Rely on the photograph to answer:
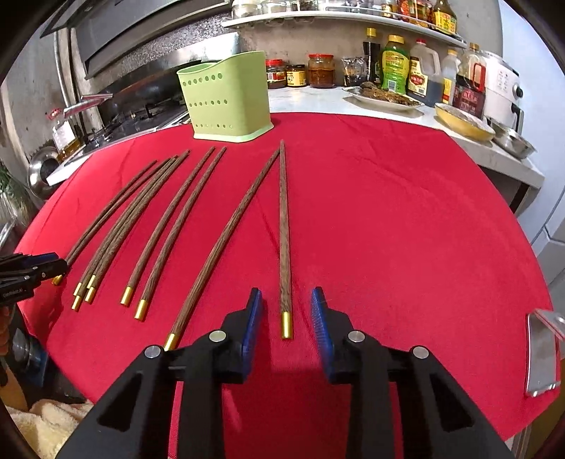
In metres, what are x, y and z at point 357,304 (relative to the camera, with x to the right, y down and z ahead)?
(0.046, 0.040, 0.128)

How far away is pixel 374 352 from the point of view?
66 mm

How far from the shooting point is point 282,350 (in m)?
0.114

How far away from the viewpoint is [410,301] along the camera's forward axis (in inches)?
4.89

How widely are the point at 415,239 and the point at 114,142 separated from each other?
0.787 meters

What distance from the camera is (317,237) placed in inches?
6.52

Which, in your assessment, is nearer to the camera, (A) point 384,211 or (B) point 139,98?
(A) point 384,211

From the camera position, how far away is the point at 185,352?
71mm

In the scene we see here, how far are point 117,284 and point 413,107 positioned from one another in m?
0.610

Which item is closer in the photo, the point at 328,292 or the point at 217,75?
the point at 328,292

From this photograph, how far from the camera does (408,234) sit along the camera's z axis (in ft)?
0.527

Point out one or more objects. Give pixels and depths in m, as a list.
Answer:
- single dark wooden chopstick [284, 230]: 0.169 m

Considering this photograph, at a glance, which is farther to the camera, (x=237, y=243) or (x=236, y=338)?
(x=237, y=243)

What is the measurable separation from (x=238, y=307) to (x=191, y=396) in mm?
87

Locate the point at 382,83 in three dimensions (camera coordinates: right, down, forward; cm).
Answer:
(34.8, -56.0, 56.2)

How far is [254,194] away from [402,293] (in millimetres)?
157

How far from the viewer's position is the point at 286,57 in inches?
23.08

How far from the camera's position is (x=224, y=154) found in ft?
0.905
